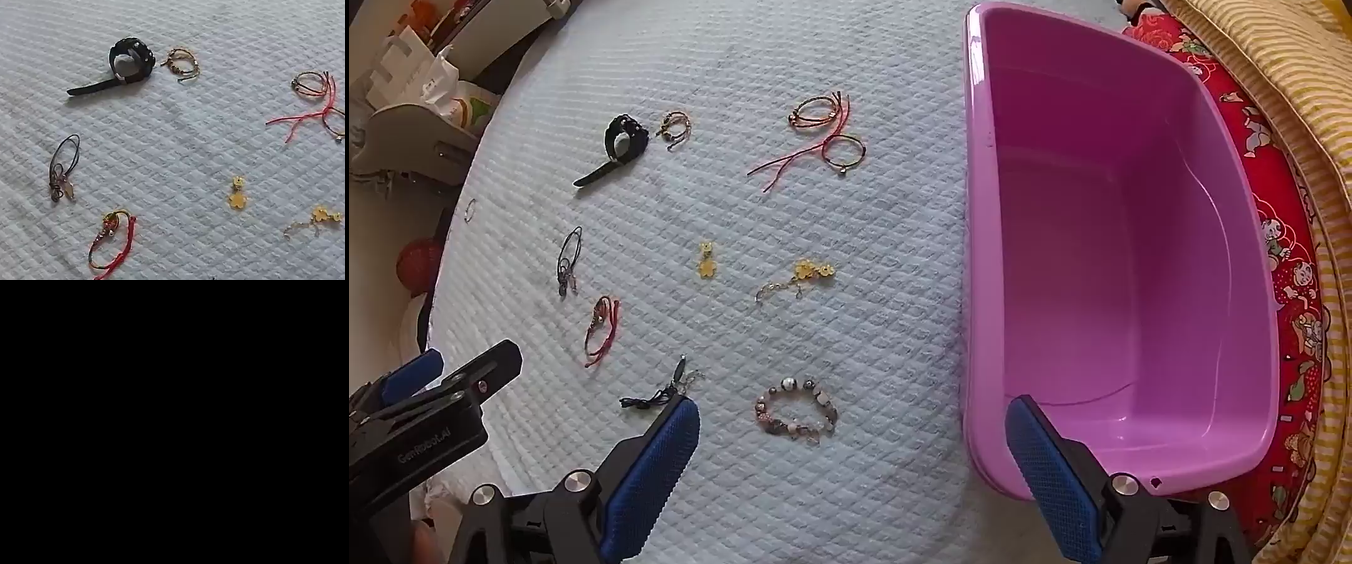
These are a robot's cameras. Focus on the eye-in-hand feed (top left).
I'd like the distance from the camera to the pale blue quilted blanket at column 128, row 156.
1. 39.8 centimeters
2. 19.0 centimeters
1. 39.8 centimeters
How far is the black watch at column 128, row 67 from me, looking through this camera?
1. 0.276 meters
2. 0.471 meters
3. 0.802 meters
2. 0.471 meters
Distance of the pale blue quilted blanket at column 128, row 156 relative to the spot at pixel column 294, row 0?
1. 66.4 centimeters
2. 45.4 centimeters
2. 45.4 centimeters
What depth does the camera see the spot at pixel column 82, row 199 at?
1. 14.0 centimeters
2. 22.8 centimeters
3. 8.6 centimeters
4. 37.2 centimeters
4. 37.2 centimeters
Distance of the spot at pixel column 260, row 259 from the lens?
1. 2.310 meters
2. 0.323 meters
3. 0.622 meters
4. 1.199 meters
2. 0.323 meters
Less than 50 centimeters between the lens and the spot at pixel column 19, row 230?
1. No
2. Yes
2. Yes
